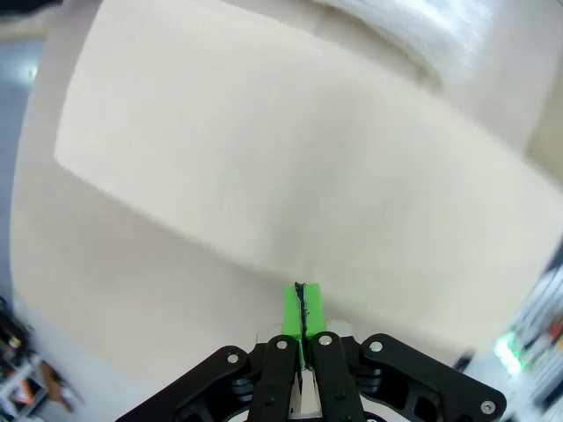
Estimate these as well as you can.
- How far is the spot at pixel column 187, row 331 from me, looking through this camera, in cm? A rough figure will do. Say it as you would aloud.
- thirty-four centimetres
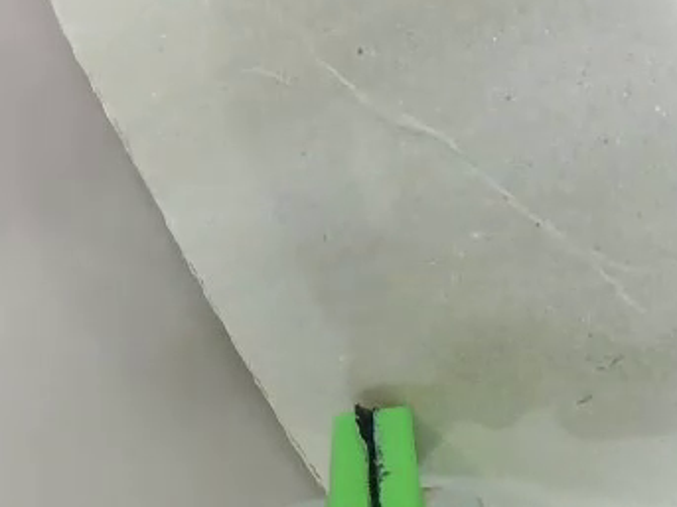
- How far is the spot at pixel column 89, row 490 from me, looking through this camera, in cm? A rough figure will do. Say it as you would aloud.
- twenty-four centimetres
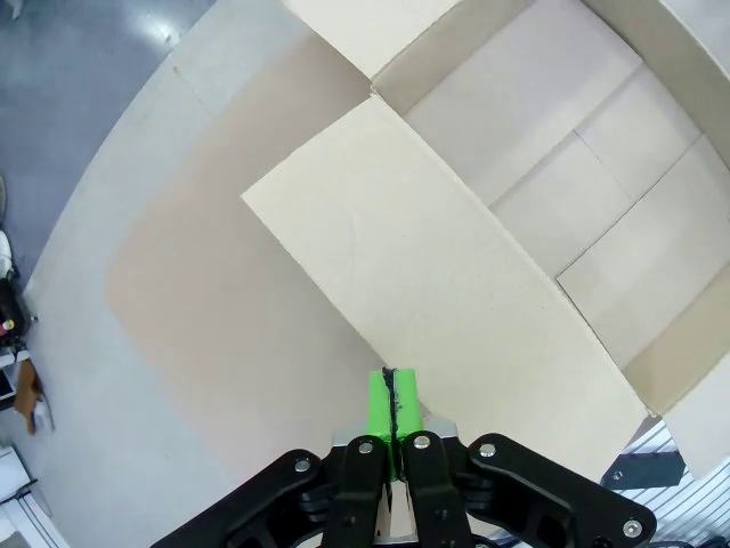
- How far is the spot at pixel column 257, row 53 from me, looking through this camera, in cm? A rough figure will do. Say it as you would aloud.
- forty-three centimetres
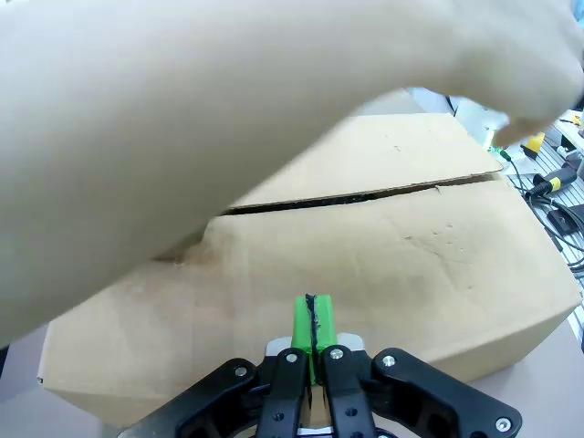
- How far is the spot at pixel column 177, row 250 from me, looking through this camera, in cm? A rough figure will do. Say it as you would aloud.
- twenty centimetres
